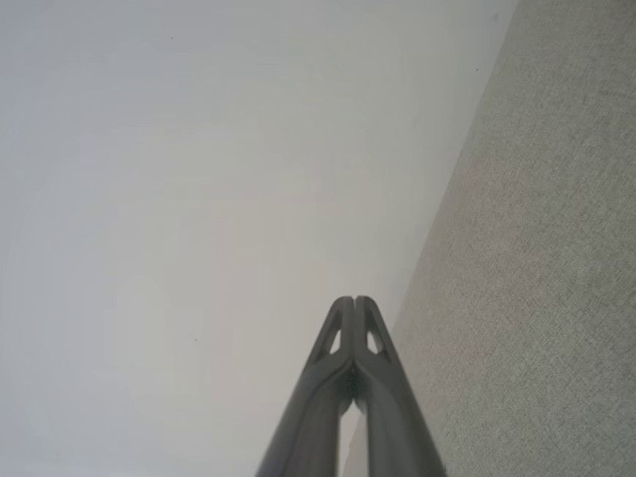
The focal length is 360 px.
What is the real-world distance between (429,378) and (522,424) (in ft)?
0.437

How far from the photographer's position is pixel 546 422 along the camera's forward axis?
177 millimetres

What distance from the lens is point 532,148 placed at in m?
0.233

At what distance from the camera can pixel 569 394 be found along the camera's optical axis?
166 millimetres

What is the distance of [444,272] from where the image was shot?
34.3 centimetres

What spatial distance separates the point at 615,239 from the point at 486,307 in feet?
0.364

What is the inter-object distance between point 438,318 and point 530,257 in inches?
5.35

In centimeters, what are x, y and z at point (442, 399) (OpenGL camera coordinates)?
(10.5, -13.6, -29.3)

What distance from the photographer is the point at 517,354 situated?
20.8 centimetres

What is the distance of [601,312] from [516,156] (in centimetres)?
13.4

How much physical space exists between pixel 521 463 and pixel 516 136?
21.8 centimetres

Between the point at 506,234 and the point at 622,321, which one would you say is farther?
the point at 506,234

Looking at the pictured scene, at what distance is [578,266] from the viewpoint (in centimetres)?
17.4

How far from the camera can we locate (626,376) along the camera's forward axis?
138 mm

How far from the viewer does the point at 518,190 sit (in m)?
0.239

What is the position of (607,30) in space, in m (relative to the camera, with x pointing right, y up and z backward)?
(0.161, 0.116, -0.182)

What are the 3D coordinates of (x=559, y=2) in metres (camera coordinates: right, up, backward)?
(0.172, 0.169, -0.237)

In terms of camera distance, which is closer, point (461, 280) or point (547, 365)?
point (547, 365)

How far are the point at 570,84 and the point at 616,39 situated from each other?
0.035 m

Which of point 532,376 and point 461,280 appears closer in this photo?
point 532,376

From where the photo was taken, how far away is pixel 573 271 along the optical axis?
0.177 m
